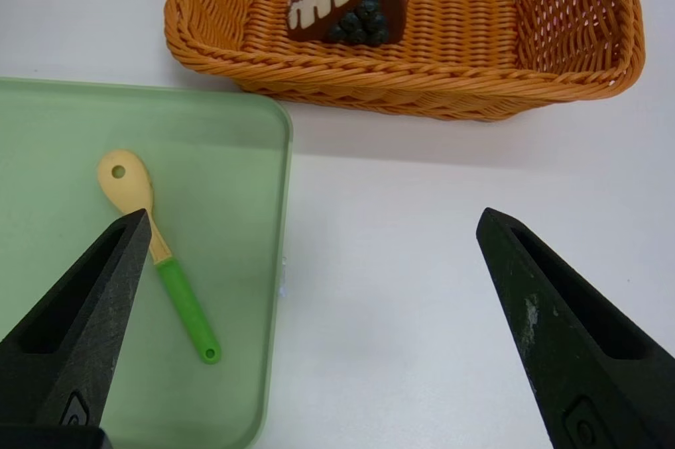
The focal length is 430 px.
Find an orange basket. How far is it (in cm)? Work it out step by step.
Pixel: (411, 80)
Edge pixels: (178, 60), (644, 60)
Size in pixels = 644 - 178 = 466 px
True size ≈ 28.1 cm
Distance from the camera = focal length × true size / size in pixels = 430 × 28.1 / 466 = 25.9 cm
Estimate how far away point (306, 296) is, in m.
0.308
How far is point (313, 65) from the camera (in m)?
0.261
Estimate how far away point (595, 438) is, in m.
0.071
